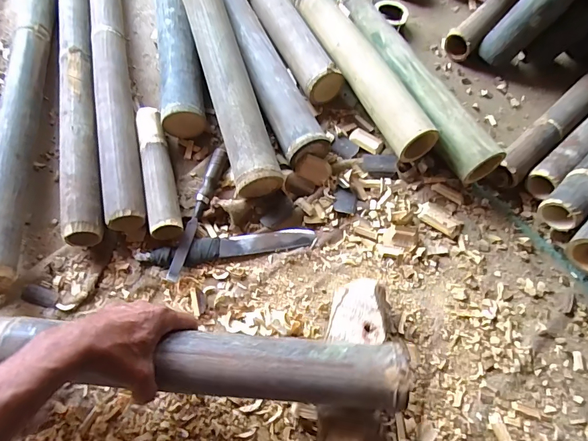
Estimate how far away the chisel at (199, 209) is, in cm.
62.3
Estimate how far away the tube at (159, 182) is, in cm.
63.6
